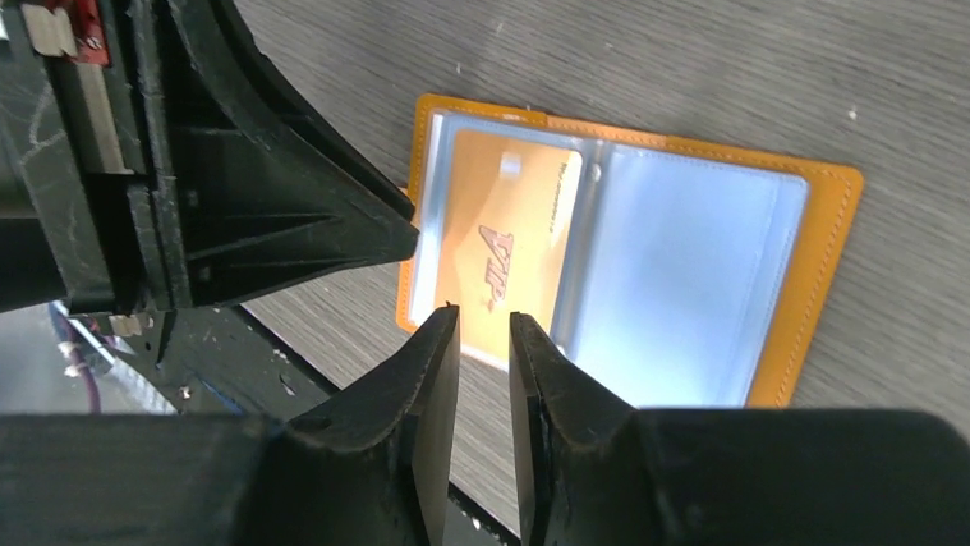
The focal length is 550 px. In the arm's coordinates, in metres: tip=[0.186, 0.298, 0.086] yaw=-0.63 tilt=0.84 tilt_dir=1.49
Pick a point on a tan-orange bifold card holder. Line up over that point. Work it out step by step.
Tan-orange bifold card holder: pixel (657, 241)
Where the gripper would land: (566, 278)
Error right in the image: about 0.030 m
Error up in the image: about 0.016 m
Image right, in the arm's axes = (cos(yaw), sin(yaw)) = (cos(-0.63), sin(-0.63)) = (0.808, -0.589)
Image up, in the arm's axes = (-sin(yaw), cos(yaw)) = (0.589, 0.808)
Move = error right * image right + error up * image up = 0.030 * (0.808, -0.589) + 0.016 * (0.589, 0.808) = (0.034, -0.005) m
New position = tip + move = (0.186, 0.298) + (0.034, -0.005) = (0.220, 0.293) m
Distance to move = sqrt(0.034^2 + (-0.005)^2) = 0.034 m
Lined up already (within 0.02 m)? 0.034 >= 0.02, so no
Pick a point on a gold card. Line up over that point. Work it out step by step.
Gold card: pixel (515, 177)
Where the gripper would land: (566, 278)
Error right in the image: about -0.021 m
Error up in the image: about 0.035 m
Image right, in the arm's axes = (cos(yaw), sin(yaw)) = (cos(-0.63), sin(-0.63)) = (0.808, -0.589)
Image up, in the arm's axes = (-sin(yaw), cos(yaw)) = (0.589, 0.808)
Move = error right * image right + error up * image up = -0.021 * (0.808, -0.589) + 0.035 * (0.589, 0.808) = (0.004, 0.041) m
New position = tip + move = (0.186, 0.298) + (0.004, 0.041) = (0.190, 0.339) m
Distance to move = sqrt(0.004^2 + 0.041^2) = 0.041 m
Lined up already (within 0.02 m)? 0.041 >= 0.02, so no
